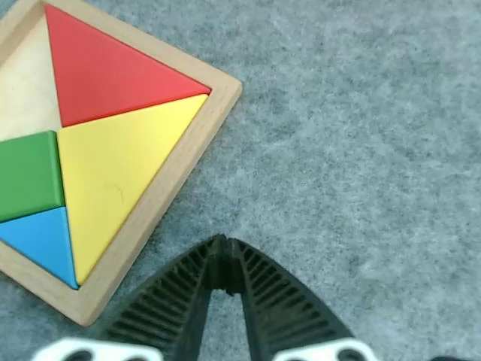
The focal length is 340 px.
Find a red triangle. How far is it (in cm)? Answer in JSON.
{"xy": [106, 78], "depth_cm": 15.6}
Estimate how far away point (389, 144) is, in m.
0.15
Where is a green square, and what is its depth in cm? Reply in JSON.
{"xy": [31, 173], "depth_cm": 14.4}
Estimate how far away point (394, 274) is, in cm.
14.0
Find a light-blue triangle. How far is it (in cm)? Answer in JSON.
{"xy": [39, 236], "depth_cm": 13.8}
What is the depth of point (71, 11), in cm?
16.6
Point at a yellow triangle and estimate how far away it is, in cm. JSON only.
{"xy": [113, 156], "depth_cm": 14.6}
